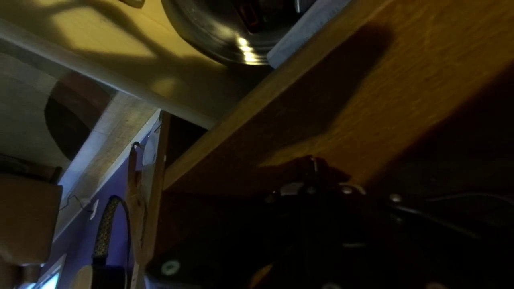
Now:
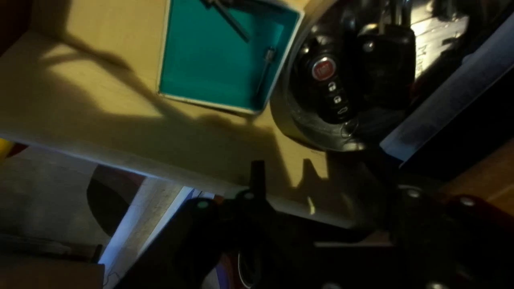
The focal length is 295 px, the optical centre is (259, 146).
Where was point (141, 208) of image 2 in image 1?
[103, 136]
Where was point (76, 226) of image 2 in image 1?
[33, 144]
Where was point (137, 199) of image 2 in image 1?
[100, 126]
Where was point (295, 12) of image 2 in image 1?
out of view
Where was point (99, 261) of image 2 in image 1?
[58, 183]
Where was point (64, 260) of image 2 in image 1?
[20, 177]
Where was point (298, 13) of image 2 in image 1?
out of view
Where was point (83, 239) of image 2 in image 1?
[41, 159]
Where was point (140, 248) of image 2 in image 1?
[102, 176]
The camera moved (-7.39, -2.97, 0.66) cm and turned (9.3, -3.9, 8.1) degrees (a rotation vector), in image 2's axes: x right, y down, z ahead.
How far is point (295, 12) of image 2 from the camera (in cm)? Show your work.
In image 1: out of view, so can't triangulate
Estimated depth ~ 16.0 cm
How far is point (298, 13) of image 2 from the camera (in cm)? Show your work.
In image 1: out of view, so can't triangulate
Estimated depth ~ 16.1 cm
